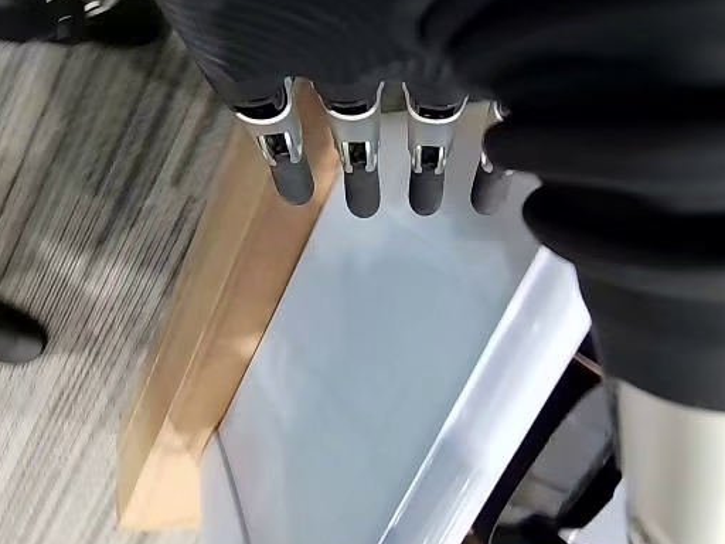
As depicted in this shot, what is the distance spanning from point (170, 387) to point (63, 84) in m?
0.339

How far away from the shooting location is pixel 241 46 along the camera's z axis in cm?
7.7

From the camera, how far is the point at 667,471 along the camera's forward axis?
0.072 metres

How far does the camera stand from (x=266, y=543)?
0.301 meters

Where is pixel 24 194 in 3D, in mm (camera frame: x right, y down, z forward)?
(-371, -84, 515)

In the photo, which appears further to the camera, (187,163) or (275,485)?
(187,163)

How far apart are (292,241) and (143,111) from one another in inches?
10.34

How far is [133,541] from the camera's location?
2.370 feet

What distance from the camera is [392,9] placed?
6.3cm

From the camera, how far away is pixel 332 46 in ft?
0.242

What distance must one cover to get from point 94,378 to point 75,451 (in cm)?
12.1

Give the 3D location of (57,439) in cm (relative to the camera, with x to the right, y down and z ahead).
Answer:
(-41.6, 23.1, 62.4)

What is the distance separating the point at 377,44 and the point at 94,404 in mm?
699

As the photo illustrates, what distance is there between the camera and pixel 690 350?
5.8 cm

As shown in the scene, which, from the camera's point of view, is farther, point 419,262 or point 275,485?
point 275,485

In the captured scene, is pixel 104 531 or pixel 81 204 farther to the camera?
pixel 104 531

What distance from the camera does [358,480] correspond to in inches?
9.28

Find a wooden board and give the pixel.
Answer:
(208, 336)
